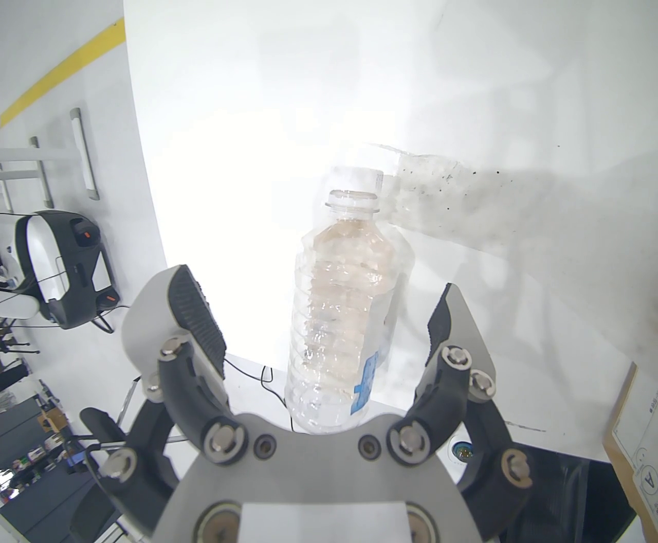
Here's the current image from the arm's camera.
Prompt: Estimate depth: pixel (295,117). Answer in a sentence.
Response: Measured from the camera, pixel (295,117) is 17.0 centimeters away.

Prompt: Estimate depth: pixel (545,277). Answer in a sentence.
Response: Measured from the camera, pixel (545,277) is 14.0 centimeters away.

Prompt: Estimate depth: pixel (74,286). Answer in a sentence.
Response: Measured from the camera, pixel (74,286) is 130.8 centimeters away.

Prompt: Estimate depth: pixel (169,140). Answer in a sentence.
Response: Measured from the camera, pixel (169,140) is 22.3 centimeters away.

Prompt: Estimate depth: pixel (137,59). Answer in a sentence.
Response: Measured from the camera, pixel (137,59) is 20.8 centimeters away.

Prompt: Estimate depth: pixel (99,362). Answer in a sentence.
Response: Measured from the camera, pixel (99,362) is 197.3 centimeters away.

